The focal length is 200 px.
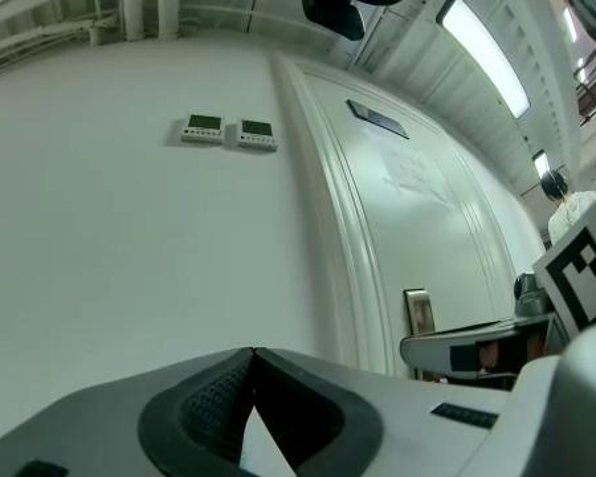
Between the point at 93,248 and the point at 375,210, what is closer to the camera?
the point at 93,248

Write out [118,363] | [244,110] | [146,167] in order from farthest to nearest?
[244,110], [146,167], [118,363]

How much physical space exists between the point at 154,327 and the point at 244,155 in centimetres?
34.3

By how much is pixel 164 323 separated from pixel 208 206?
7.49 inches

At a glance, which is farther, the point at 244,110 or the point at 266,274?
the point at 244,110

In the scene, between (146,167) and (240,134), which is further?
(240,134)

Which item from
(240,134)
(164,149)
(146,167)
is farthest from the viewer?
(240,134)

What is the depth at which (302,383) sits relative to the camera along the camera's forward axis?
0.067m

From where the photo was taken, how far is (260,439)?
180 mm

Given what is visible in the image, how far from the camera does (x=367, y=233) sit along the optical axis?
415 mm

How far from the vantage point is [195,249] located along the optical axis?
0.847ft

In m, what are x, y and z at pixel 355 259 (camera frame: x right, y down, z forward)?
(0.098, 0.034, 0.342)

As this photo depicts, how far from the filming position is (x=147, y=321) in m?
0.191

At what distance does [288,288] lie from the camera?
292 millimetres

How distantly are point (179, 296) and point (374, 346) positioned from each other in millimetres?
303

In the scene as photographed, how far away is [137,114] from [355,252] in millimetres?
547

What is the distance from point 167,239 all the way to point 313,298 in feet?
0.776

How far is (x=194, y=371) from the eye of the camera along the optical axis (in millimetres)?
65

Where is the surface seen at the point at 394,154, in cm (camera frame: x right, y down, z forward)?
(33.7, -28.8, 66.6)

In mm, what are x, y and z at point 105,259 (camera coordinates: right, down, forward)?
(-262, 25, 195)

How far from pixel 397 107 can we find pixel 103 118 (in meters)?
1.335

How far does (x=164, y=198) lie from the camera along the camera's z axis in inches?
10.67

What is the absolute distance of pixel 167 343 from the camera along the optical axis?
191 millimetres
